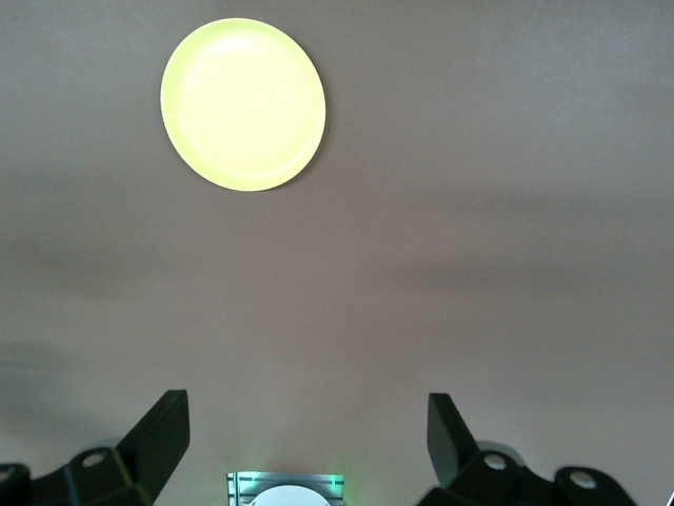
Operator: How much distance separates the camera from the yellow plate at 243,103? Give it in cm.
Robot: 47.0
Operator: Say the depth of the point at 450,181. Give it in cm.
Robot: 50.8
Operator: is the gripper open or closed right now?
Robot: it's open, with a wide gap between the fingers.
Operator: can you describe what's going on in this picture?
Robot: a round pale yellow plate sits on a plain greyish surface, near the top left. two black gripper fingers reach in from the bottom corners, and between them at the bottom edge is part of something with a white rounded shape and a greenish glow.
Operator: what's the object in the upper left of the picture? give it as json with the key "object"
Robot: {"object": "yellow plate"}
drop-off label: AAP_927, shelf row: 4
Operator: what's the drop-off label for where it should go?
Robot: it's AAP_927
